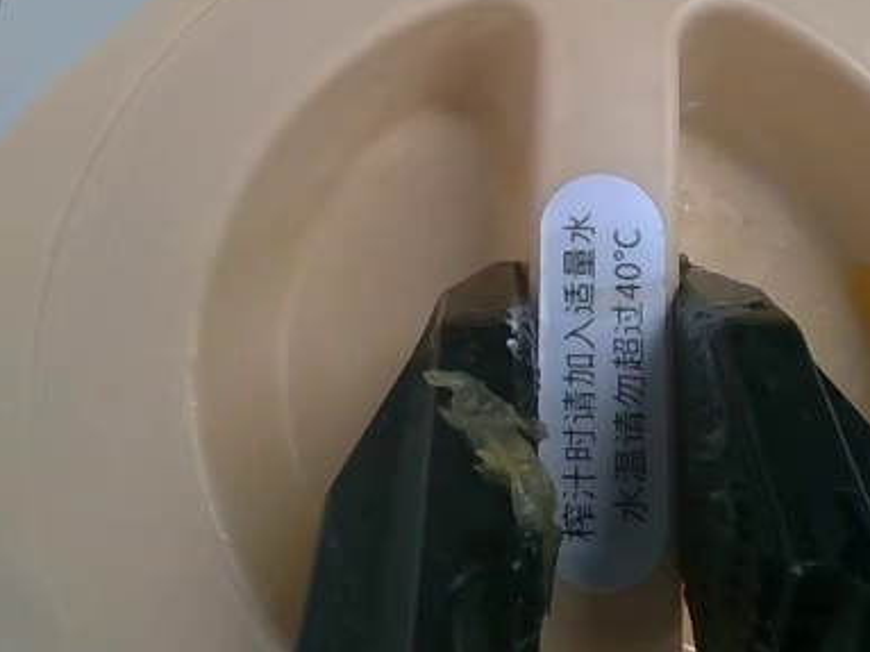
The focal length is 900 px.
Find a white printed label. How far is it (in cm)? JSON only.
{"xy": [598, 360], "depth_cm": 8.8}
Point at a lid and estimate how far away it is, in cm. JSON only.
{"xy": [237, 244], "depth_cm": 9.9}
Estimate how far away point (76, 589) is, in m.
0.09
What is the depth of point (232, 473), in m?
0.09
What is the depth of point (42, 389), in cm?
9.2
